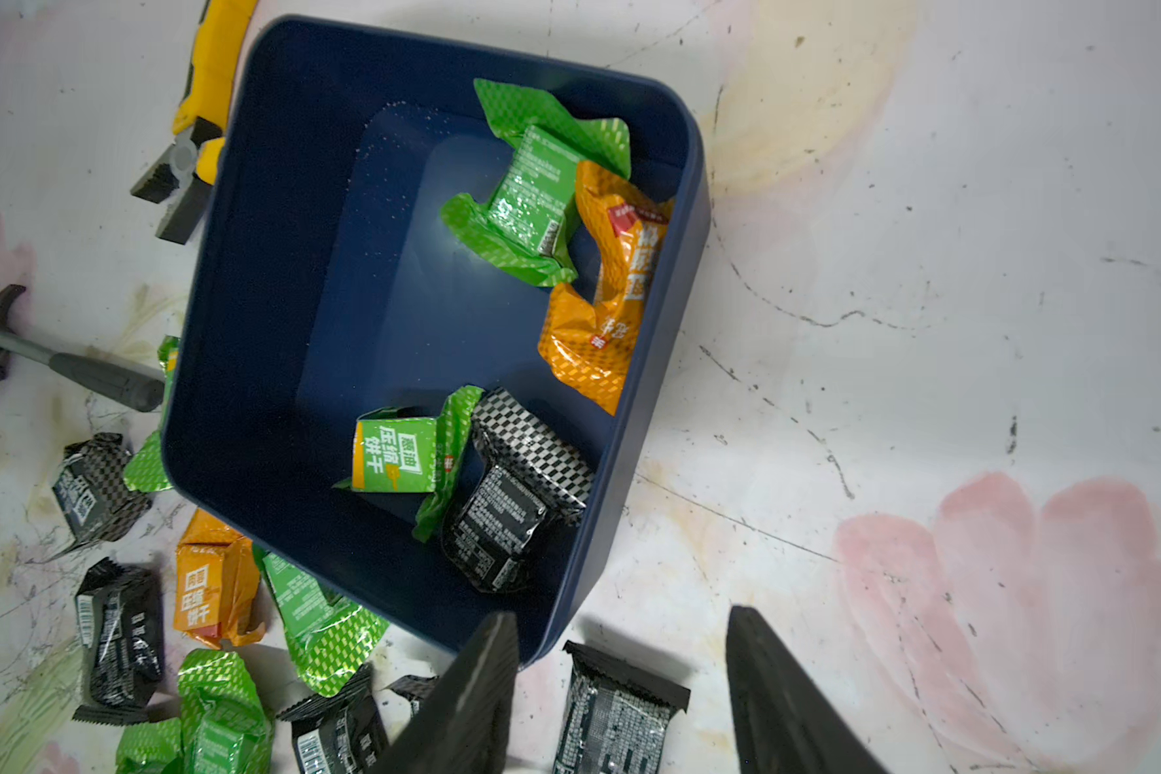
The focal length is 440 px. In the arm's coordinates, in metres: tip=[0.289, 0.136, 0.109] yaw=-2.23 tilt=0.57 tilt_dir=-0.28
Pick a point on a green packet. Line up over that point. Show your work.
Green packet: pixel (516, 230)
Going straight down, the gripper lands at: (671, 526)
Error right in the picture: about -0.063 m
Error up in the picture: about 0.117 m
Picture right, in the arm's axes = (cos(yaw), sin(yaw)) = (cos(-2.23), sin(-2.23)) = (-0.612, -0.790)
Picture up, in the arm's axes = (-sin(yaw), cos(yaw)) = (0.790, -0.612)
Move = error right * picture right + error up * picture up = -0.063 * (-0.612, -0.790) + 0.117 * (0.790, -0.612) = (0.131, -0.022) m
Target = tip + move = (0.289, 0.136) + (0.131, -0.022) = (0.420, 0.114) m
Distance to move = sqrt(0.131^2 + (-0.022)^2) = 0.133 m
Lined up to begin with (within 0.02 m)? 0.133 >= 0.02, so no
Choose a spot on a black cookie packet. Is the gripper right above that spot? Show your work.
Black cookie packet: pixel (337, 726)
Going straight down, the gripper lands at: (671, 526)
Error right in the picture: about -0.162 m
Error up in the picture: about -0.098 m
Picture right, in the arm's axes = (cos(yaw), sin(yaw)) = (cos(-2.23), sin(-2.23)) = (-0.612, -0.790)
Picture up, in the arm's axes = (-sin(yaw), cos(yaw)) = (0.790, -0.612)
Move = error right * picture right + error up * picture up = -0.162 * (-0.612, -0.790) + (-0.098) * (0.790, -0.612) = (0.022, 0.188) m
Target = tip + move = (0.289, 0.136) + (0.022, 0.188) = (0.311, 0.324) m
Distance to move = sqrt(0.022^2 + 0.188^2) = 0.189 m
Lined up (within 0.02 m)? 0.189 >= 0.02, so no
